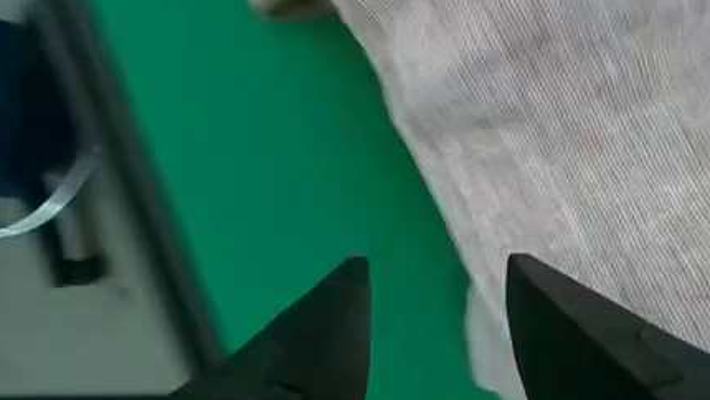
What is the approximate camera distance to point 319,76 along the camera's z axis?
0.197 meters

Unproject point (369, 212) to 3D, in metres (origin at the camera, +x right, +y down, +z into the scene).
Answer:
(0.006, 0.005, 0.203)

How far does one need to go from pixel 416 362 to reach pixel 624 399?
0.507 ft

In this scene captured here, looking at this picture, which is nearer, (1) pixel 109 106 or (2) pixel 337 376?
(2) pixel 337 376

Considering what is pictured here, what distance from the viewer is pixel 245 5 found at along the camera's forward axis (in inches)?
7.70

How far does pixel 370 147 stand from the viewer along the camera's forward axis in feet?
0.652

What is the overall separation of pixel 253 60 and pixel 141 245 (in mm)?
85

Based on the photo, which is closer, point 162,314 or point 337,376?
point 337,376

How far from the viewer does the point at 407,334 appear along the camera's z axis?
0.686ft

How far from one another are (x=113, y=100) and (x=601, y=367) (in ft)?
0.642

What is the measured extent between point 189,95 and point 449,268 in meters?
0.118

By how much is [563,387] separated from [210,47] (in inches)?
6.70

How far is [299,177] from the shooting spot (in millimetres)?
204

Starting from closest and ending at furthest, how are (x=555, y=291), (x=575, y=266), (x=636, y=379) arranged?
(x=636, y=379), (x=555, y=291), (x=575, y=266)

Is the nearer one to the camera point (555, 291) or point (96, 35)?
point (555, 291)

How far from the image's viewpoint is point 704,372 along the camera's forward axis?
0.059 metres

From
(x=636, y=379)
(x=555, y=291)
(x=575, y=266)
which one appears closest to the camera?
(x=636, y=379)

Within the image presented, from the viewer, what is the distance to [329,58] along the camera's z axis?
19.5 cm

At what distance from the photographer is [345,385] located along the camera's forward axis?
7.4 cm

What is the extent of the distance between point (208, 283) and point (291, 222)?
0.136 ft

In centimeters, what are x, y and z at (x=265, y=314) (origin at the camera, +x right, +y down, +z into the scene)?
(-3.5, 4.5, 21.4)

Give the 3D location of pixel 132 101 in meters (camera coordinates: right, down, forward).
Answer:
(-0.083, -0.037, 0.207)

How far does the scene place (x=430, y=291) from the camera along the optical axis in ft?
0.674
